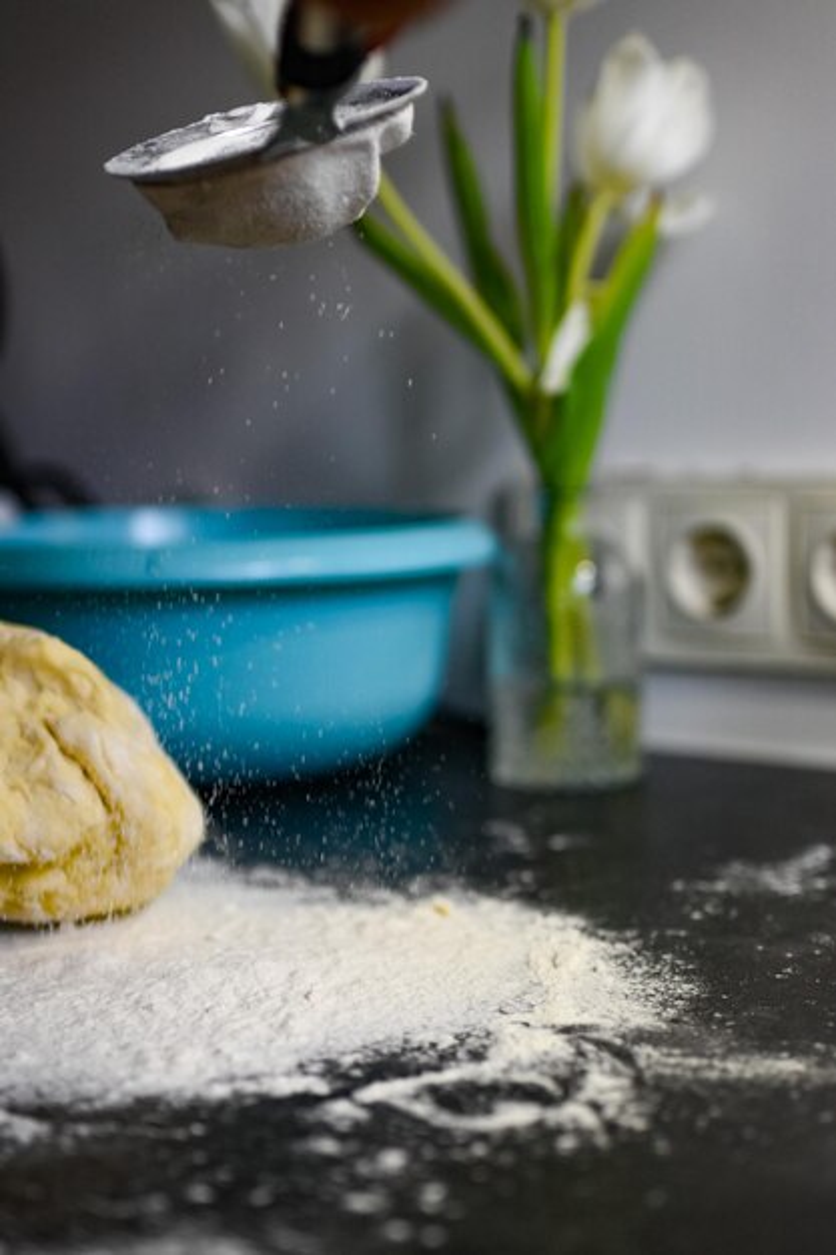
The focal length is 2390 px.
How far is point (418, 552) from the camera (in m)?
1.06
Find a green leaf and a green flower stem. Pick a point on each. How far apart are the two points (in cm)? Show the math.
Green leaf: at (534, 185), depth ≈ 112.7 cm
Green flower stem: at (458, 289), depth ≈ 113.5 cm
Gap in the image plane ≈ 6.0 cm
Depth gap = 113.5 − 112.7 = 0.8 cm
Distance = √(gap in the image plane² + depth gap²) = √(6.0² + 0.8²) = 6.1 cm
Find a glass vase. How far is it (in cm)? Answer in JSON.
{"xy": [562, 650], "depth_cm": 113.3}
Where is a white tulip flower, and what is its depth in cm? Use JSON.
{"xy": [644, 121], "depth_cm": 109.9}
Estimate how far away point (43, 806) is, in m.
0.87
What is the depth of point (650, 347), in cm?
119.2
